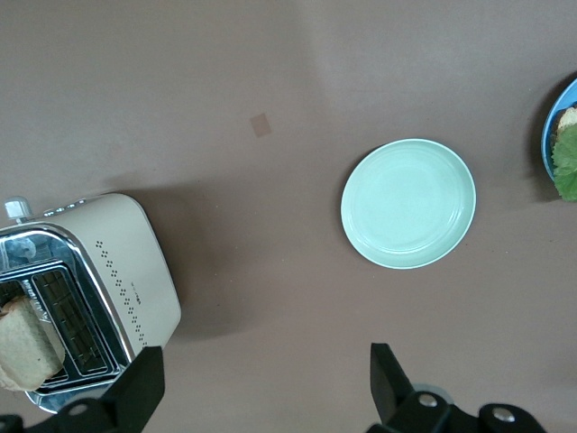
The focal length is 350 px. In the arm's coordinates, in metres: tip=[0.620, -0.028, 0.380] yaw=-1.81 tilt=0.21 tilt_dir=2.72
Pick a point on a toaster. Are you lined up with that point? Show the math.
Toaster: at (87, 262)
Where the gripper would land: (294, 186)
Error right in the image ~ -0.226 m
Error up in the image ~ -0.046 m
Image right, in the arm's axes = (cos(yaw), sin(yaw)) = (cos(-1.81), sin(-1.81)) = (-0.237, -0.972)
Image up, in the arm's axes = (-sin(yaw), cos(yaw)) = (0.972, -0.237)
Move = error right * image right + error up * image up = -0.226 * (-0.237, -0.972) + (-0.046) * (0.972, -0.237) = (0.009, 0.231) m
New position = tip + move = (0.620, -0.028) + (0.009, 0.231) = (0.629, 0.203) m
Length of the move = sqrt(0.009**2 + 0.231**2) = 0.231 m
Lined up (within 0.02 m)? 0.231 >= 0.02, so no
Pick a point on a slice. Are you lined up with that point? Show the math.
Slice: at (31, 360)
Where the gripper would land: (294, 186)
Error right in the image ~ -0.301 m
Error up in the image ~ -0.160 m
Image right, in the arm's axes = (cos(yaw), sin(yaw)) = (cos(-1.81), sin(-1.81)) = (-0.237, -0.972)
Image up, in the arm's axes = (-sin(yaw), cos(yaw)) = (0.972, -0.237)
Move = error right * image right + error up * image up = -0.301 * (-0.237, -0.972) + (-0.160) * (0.972, -0.237) = (-0.084, 0.330) m
New position = tip + move = (0.620, -0.028) + (-0.084, 0.330) = (0.536, 0.302) m
Length of the move = sqrt((-0.084)**2 + 0.330**2) = 0.341 m
Lined up (within 0.02 m)? 0.341 >= 0.02, so no
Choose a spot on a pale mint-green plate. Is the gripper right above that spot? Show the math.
Pale mint-green plate: at (407, 205)
Where the gripper would land: (294, 186)
Error right in the image ~ 0.173 m
Error up in the image ~ -0.030 m
Image right, in the arm's axes = (cos(yaw), sin(yaw)) = (cos(-1.81), sin(-1.81)) = (-0.237, -0.972)
Image up, in the arm's axes = (-sin(yaw), cos(yaw)) = (0.972, -0.237)
Move = error right * image right + error up * image up = 0.173 * (-0.237, -0.972) + (-0.030) * (0.972, -0.237) = (-0.070, -0.161) m
New position = tip + move = (0.620, -0.028) + (-0.070, -0.161) = (0.550, -0.189) m
Length of the move = sqrt((-0.070)**2 + (-0.161)**2) = 0.176 m
Lined up (within 0.02 m)? 0.176 >= 0.02, so no
